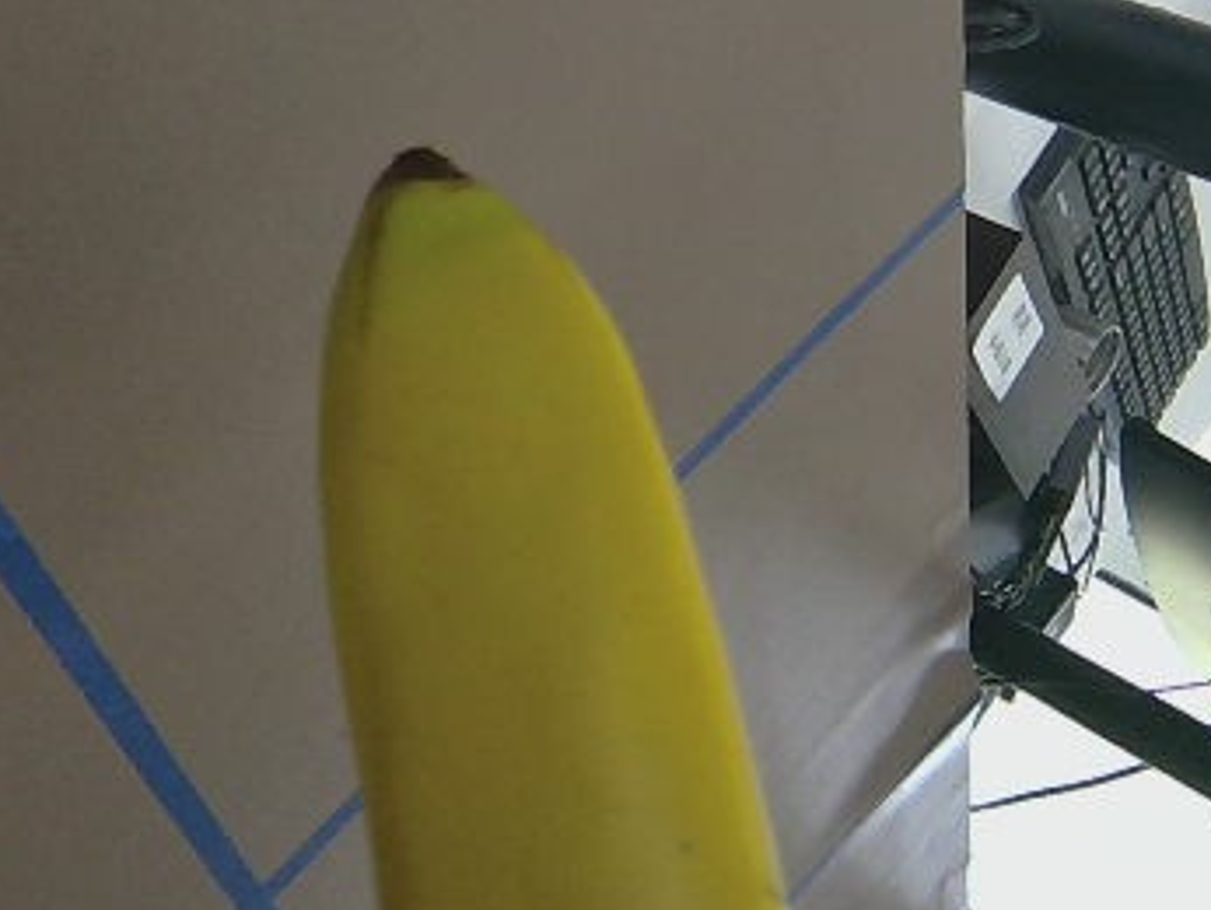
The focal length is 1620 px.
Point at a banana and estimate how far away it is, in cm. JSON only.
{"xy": [582, 901], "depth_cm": 13.7}
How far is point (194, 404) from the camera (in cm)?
41.2
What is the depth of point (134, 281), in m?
0.382
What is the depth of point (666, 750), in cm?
14.2
